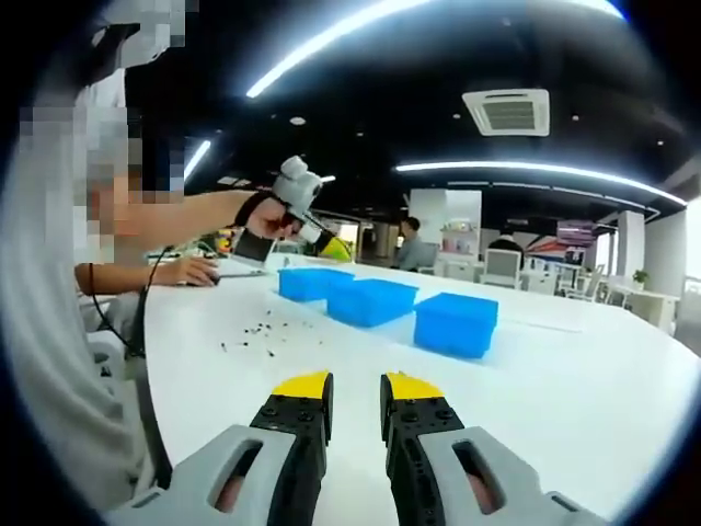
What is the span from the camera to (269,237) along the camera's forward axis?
1.244ft

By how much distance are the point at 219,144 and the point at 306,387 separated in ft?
15.62

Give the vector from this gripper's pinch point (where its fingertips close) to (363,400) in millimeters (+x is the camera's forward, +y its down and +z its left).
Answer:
(51, 64, 6)

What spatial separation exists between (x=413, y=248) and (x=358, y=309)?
2.40 m

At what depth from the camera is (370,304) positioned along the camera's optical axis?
1.191ft

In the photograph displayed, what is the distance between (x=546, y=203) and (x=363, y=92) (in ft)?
13.99

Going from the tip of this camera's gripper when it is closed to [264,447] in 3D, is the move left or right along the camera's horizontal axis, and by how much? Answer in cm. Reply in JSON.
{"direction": "left", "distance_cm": 3.8}

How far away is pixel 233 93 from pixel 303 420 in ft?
11.18

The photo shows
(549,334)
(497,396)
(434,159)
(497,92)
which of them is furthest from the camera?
(434,159)

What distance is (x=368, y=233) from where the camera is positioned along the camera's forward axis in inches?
194.46

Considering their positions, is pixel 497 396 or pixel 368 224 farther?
pixel 368 224

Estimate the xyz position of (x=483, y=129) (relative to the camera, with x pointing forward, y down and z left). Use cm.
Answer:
(212.4, -163.1, -152.7)

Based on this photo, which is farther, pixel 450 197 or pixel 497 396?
pixel 450 197

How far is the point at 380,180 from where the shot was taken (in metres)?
4.89

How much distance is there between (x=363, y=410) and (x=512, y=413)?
5.45 inches

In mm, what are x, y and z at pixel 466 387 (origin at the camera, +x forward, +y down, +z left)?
(197, 127, -114)

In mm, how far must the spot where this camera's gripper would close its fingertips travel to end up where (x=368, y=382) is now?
102

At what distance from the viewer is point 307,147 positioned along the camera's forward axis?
368.7 cm

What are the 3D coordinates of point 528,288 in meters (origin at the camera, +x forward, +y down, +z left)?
(2.277, 0.290, -2.125)

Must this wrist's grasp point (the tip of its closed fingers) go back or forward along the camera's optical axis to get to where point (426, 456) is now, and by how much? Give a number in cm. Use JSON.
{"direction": "back", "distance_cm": 8.1}

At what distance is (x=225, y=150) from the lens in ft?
11.90

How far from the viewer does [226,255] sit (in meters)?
1.05

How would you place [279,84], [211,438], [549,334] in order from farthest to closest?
[279,84] → [549,334] → [211,438]

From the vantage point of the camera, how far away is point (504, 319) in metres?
0.44

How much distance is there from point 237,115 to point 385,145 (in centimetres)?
240.0

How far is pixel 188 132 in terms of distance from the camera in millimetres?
2741

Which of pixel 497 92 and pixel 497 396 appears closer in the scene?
pixel 497 396
